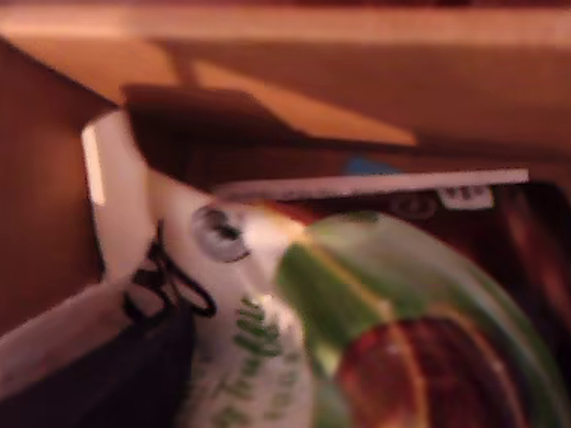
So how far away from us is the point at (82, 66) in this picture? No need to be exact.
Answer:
13 centimetres
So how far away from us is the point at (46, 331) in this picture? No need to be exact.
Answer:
12 centimetres
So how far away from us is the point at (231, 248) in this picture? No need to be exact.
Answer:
12 centimetres
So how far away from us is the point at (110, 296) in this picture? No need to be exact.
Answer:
12 centimetres
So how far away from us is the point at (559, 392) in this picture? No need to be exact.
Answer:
11 centimetres
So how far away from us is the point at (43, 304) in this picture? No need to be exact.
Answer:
13 centimetres
